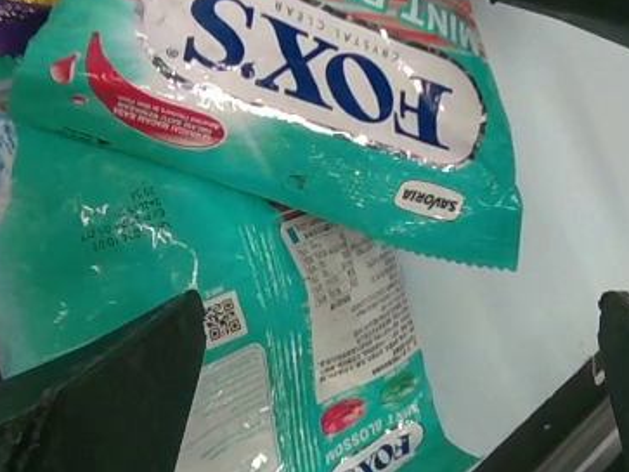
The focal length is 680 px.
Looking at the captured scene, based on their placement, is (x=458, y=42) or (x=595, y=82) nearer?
(x=458, y=42)

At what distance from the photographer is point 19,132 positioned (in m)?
0.164

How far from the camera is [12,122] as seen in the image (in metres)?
0.165

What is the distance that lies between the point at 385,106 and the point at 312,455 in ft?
0.347

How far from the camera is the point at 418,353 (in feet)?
0.767

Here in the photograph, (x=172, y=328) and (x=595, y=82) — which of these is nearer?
(x=172, y=328)

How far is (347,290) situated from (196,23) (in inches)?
3.57

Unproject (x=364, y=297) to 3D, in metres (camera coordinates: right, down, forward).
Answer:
(0.016, 0.020, 0.216)

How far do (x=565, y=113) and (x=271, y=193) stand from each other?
0.573ft

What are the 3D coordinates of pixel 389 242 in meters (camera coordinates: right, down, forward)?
(0.021, 0.002, 0.192)

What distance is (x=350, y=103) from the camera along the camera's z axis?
0.176 meters

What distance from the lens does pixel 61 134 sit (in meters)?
0.166

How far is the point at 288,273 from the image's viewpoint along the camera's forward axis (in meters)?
0.196

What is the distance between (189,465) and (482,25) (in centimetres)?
20.5

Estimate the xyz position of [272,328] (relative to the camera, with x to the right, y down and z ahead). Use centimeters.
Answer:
(-1.1, 2.6, 19.2)

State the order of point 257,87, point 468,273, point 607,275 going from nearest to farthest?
point 257,87 → point 468,273 → point 607,275

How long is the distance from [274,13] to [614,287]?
0.693 ft

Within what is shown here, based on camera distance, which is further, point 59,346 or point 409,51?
point 409,51

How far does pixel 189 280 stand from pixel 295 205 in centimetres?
3.3

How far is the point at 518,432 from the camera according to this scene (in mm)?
270

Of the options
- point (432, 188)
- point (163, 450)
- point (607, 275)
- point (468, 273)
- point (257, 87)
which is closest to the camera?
point (163, 450)

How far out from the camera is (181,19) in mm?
161

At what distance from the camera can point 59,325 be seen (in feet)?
0.542
